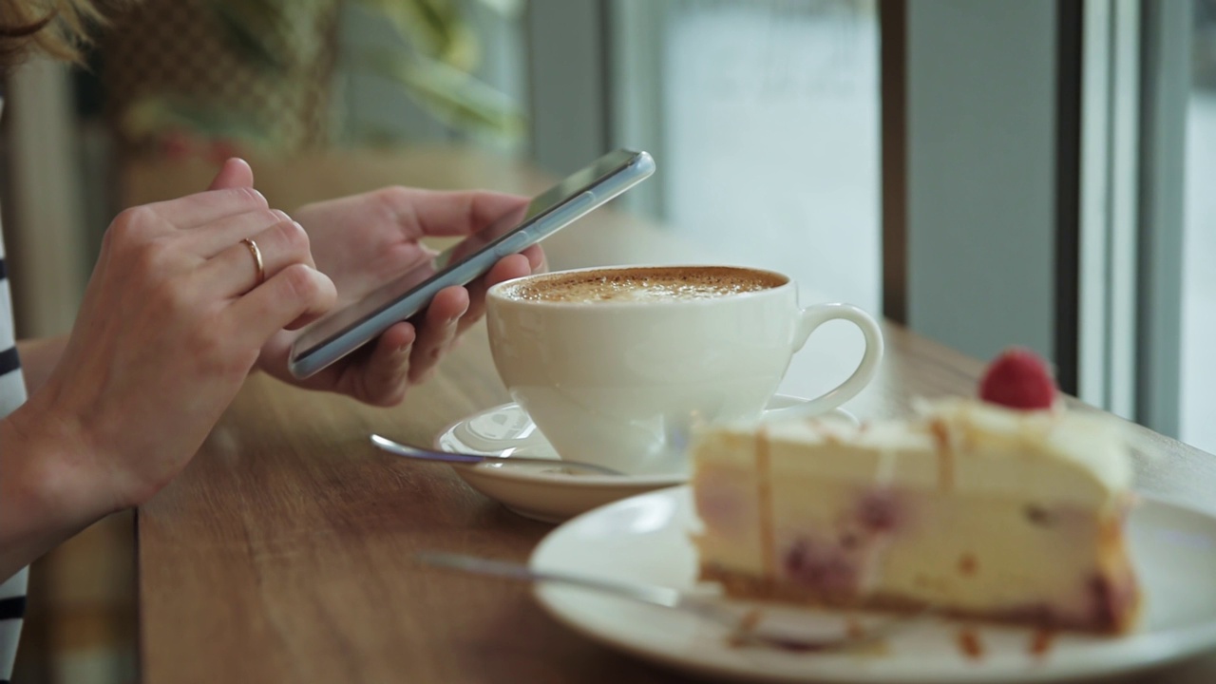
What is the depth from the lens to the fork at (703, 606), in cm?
73.6
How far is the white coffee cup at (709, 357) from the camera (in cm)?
85.9
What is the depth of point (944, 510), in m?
0.738
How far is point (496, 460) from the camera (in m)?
0.872
